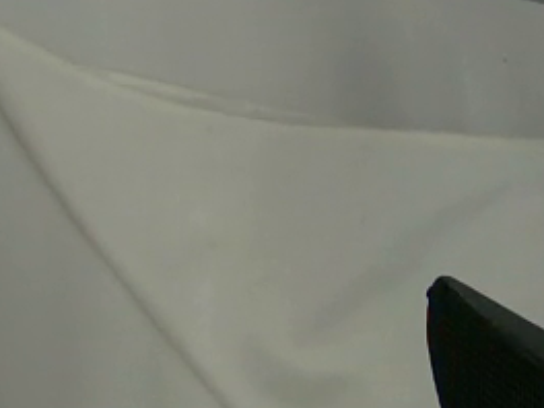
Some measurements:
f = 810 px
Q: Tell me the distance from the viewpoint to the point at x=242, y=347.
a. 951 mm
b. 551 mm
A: b.
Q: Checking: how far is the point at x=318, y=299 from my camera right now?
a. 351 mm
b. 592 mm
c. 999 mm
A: b.
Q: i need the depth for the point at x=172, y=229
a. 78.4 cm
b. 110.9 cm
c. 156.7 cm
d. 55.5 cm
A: d.
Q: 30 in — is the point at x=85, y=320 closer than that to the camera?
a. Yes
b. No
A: a.
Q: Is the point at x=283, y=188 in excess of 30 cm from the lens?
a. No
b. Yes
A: b.
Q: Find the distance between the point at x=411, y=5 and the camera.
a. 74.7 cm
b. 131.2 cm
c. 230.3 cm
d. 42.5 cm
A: a.
